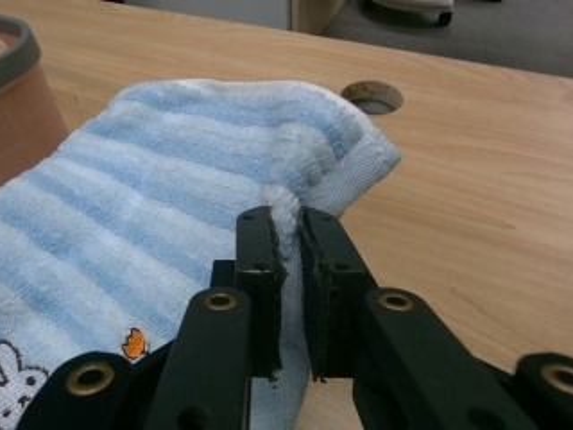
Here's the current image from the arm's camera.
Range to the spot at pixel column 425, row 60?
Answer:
36 centimeters
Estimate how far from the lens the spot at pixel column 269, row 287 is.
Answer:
8 centimeters
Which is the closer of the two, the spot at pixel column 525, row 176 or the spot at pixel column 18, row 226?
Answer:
the spot at pixel column 18, row 226
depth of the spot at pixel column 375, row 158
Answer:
13 centimeters
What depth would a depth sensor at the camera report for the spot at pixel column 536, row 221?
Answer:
24 centimeters
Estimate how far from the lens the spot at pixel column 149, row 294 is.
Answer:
12 centimeters
